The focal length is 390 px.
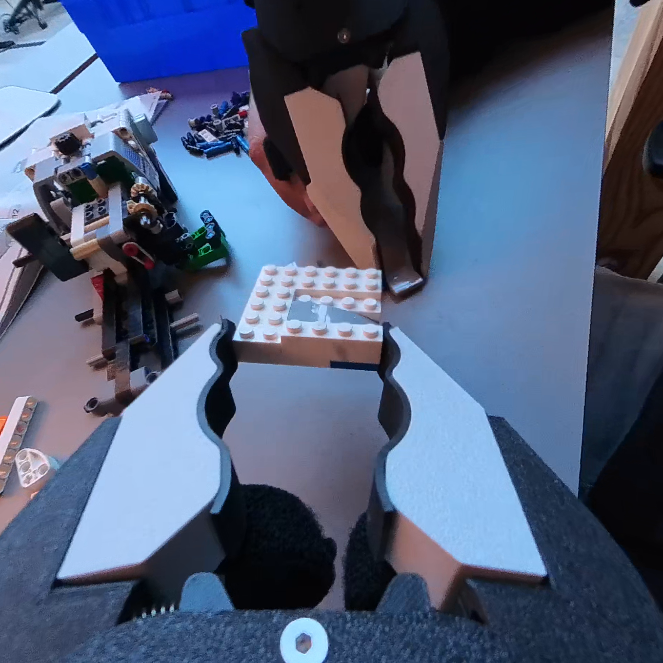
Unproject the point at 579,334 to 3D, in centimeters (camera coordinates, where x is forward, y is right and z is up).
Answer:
(18.4, 11.1, -0.3)

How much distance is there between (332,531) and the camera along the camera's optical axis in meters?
0.150

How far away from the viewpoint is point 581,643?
0.168 feet

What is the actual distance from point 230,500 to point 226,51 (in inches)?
18.86

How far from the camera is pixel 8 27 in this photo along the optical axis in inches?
154.05

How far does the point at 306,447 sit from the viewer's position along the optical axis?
17.3cm

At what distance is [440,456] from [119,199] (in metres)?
0.234

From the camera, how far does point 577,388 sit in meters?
0.169

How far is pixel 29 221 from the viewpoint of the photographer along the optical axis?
0.644ft

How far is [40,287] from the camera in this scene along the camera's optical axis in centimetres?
28.0

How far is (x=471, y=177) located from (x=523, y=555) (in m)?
0.246

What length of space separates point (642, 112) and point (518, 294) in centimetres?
70.5

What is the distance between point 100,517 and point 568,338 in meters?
0.192

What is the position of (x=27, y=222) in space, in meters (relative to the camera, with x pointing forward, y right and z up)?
(0.196, -0.153, 0.053)

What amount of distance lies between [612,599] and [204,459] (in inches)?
2.84

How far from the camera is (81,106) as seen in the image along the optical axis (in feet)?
1.517

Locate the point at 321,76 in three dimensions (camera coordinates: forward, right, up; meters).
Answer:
(0.203, -0.006, 0.120)

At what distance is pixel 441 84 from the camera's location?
0.665 feet
